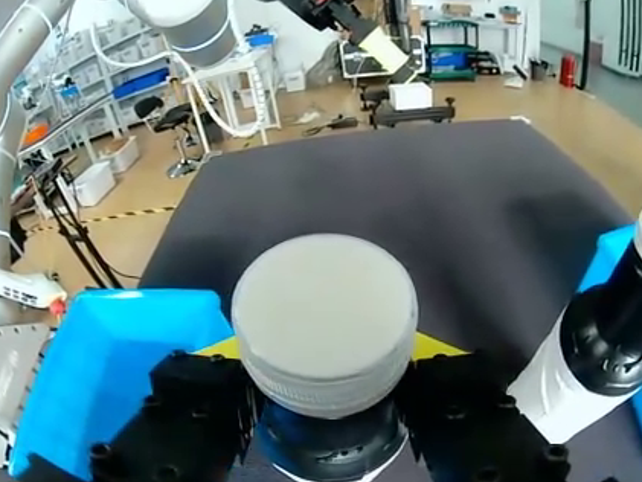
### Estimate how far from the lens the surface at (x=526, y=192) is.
Somewhere near 38.5 cm.

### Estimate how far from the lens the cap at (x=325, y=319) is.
Somewhere near 7.3 cm.

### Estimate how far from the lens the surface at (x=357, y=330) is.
Somewhere near 7.1 cm.

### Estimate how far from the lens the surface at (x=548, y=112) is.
Somewhere near 236.3 cm.

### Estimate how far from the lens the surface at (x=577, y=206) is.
Somewhere near 34.2 cm.

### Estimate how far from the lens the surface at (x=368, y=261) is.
Somewhere near 8.3 cm.

